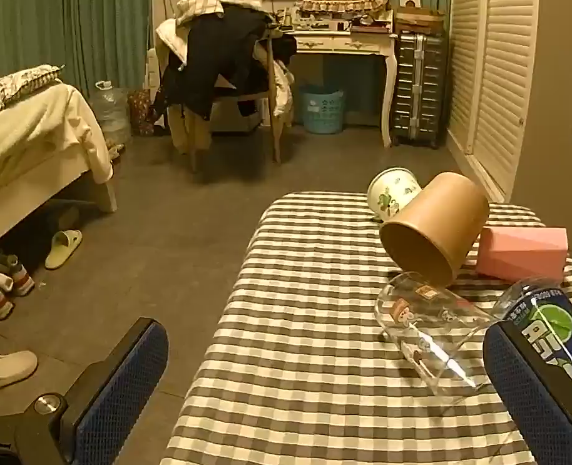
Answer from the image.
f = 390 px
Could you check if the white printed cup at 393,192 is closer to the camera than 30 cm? No
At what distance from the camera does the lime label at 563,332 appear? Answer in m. The lime label at 563,332 lies at roughly 0.210 m from the camera.
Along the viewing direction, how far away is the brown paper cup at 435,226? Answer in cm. The camera is separated from the brown paper cup at 435,226 by 32.3 cm.
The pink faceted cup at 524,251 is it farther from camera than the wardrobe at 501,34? No
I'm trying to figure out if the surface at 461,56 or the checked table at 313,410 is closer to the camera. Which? Between the surface at 461,56 and the checked table at 313,410, the one more in the foreground is the checked table at 313,410.
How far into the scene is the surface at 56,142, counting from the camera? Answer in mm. The distance from the camera to the surface at 56,142 is 1207 mm.
